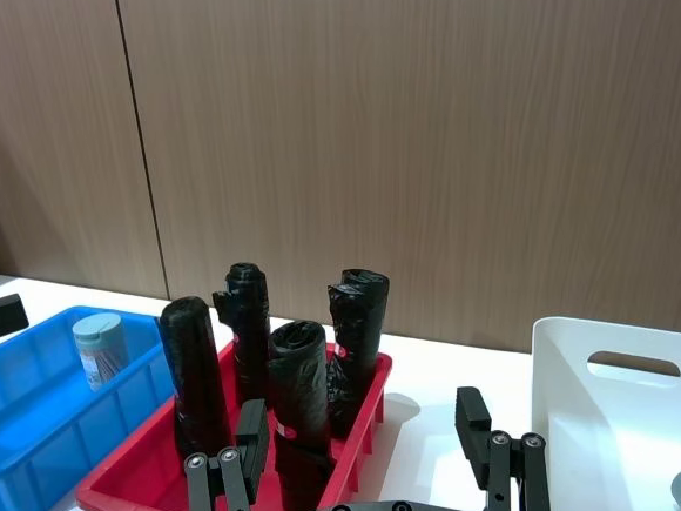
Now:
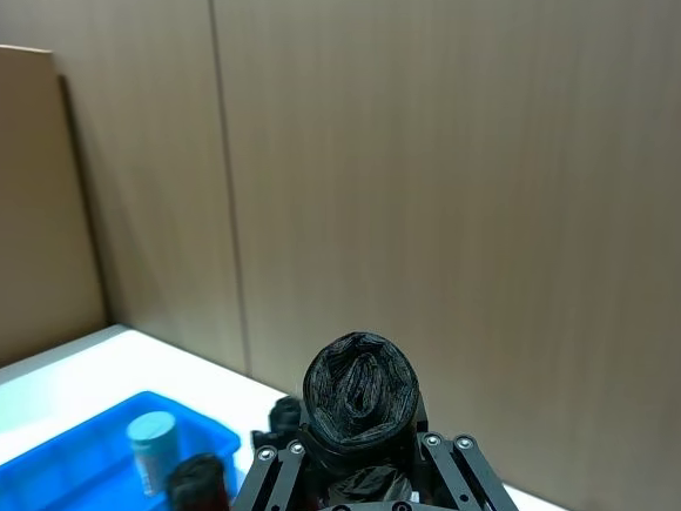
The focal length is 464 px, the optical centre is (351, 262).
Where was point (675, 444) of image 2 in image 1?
[530, 272]
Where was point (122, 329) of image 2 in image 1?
[10, 278]
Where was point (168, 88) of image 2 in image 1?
[54, 5]
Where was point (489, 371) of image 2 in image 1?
[395, 244]
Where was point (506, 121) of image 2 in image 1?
[398, 29]
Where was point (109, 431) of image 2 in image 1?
[45, 343]
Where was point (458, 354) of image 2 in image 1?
[369, 234]
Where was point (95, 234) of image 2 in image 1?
out of view
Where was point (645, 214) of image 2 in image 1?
[502, 97]
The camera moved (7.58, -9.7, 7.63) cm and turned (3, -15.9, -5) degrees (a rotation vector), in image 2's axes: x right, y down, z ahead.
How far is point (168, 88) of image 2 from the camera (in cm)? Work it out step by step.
Same point in image 1: (54, 5)
Lens distortion: small
With the camera's turn undone = (54, 5) rotated by (-3, 15.9, 5) degrees = (235, 47)
Disparity in x = 235 − 168 = 67 px
Pixels from centre = 235 − 351 = -116 px
Depth = (focal length × move right − pixels from centre × move ahead) ÷ disparity = (464 × 7.58 − (-116) × 7.63) ÷ 67 = (3517.12 − (-885.08)) ÷ 67 = 4402.2 ÷ 67 = 65.7 cm
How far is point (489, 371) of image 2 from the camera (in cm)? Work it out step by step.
Same point in image 1: (395, 244)
Lens distortion: small
With the camera's turn undone = (395, 244) rotated by (-3, 15.9, 5) degrees = (532, 278)
Disparity in y = 278 − 371 = -93 px
Pixels from centre = 278 − 262 = 16 px
Depth = (focal length × move down − pixels from centre × move ahead) ÷ disparity = (464 × (-9.7) − 16 × 7.63) ÷ (-93) = (-4500.8 − 122.08) ÷ (-93) = -4622.88 ÷ (-93) = 49.7 cm
